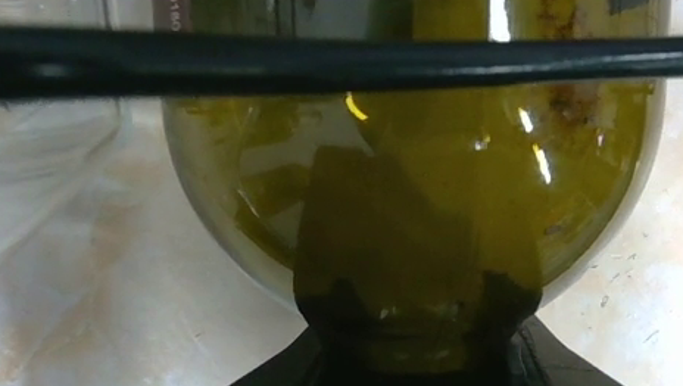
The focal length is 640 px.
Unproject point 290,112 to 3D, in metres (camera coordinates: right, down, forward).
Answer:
(-0.005, -0.009, 0.074)

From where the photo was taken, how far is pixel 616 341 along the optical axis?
6.69 inches

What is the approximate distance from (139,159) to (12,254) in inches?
1.33

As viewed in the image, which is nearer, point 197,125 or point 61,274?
point 197,125

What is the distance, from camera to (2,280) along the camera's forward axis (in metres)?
0.148

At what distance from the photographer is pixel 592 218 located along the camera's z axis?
84 millimetres

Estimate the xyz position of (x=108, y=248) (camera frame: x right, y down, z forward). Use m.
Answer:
(-0.051, 0.013, 0.150)

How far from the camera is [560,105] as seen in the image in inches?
2.89

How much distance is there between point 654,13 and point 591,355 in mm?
118

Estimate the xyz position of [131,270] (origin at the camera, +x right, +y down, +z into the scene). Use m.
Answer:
(-0.047, 0.018, 0.151)

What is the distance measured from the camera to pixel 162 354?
0.507 ft

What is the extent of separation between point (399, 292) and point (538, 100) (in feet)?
0.098

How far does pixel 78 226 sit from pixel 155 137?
2.6 centimetres

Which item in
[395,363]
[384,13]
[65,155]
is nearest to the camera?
[384,13]

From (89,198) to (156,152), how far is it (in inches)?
0.69

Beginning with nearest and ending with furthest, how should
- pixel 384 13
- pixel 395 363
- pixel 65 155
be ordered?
pixel 384 13 → pixel 395 363 → pixel 65 155

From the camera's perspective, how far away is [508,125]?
0.239 ft

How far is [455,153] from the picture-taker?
74 millimetres

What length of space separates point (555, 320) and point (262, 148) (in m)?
0.119

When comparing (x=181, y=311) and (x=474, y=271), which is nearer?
(x=474, y=271)

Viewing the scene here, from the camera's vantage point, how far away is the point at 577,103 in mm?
74

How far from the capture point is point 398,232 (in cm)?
7.7

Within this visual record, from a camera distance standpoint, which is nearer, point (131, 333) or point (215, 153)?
point (215, 153)
